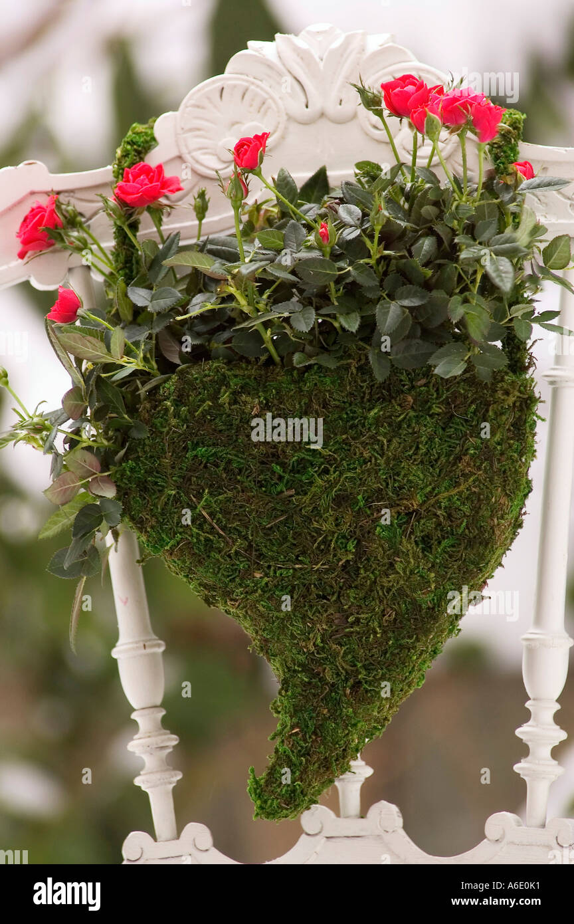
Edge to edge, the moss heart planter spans 10 inches.
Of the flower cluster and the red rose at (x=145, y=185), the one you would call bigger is the flower cluster.
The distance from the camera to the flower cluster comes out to 33 inches.
